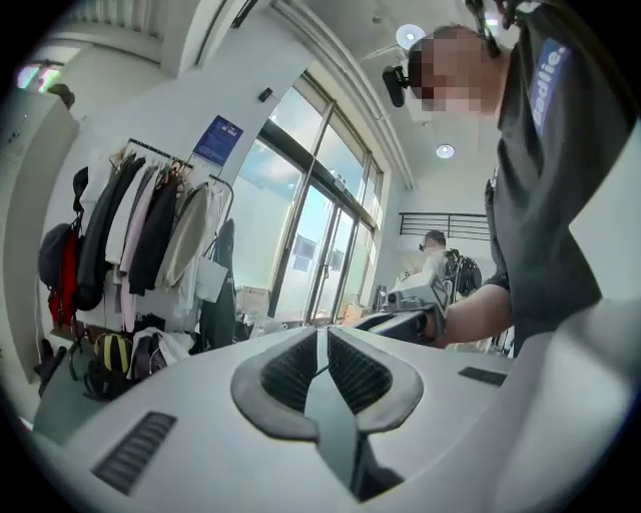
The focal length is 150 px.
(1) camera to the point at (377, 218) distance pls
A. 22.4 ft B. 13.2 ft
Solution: B. 13.2 ft
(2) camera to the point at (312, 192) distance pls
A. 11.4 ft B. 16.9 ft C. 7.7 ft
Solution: C. 7.7 ft
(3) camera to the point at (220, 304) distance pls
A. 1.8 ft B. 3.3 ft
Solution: B. 3.3 ft
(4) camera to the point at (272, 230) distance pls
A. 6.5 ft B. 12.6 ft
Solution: A. 6.5 ft
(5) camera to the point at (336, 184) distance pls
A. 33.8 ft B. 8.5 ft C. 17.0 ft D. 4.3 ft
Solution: B. 8.5 ft
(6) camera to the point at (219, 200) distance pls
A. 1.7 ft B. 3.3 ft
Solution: B. 3.3 ft
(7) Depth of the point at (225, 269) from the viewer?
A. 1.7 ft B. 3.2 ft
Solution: B. 3.2 ft
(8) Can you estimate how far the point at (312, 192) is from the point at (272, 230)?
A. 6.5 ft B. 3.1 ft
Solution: B. 3.1 ft
